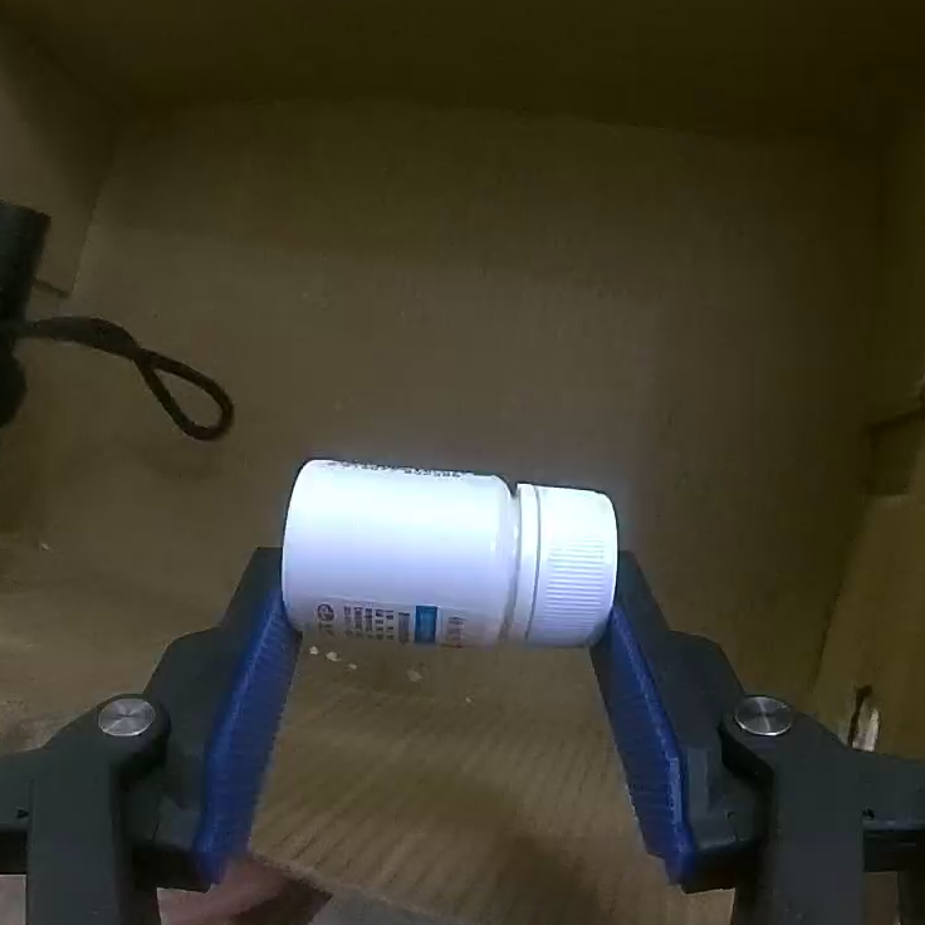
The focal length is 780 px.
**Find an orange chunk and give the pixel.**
I can't see the orange chunk here.

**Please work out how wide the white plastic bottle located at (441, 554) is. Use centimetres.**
That'd be about 2.4 centimetres.

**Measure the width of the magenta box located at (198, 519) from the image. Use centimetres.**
I can't tell, because I don't see any magenta box.

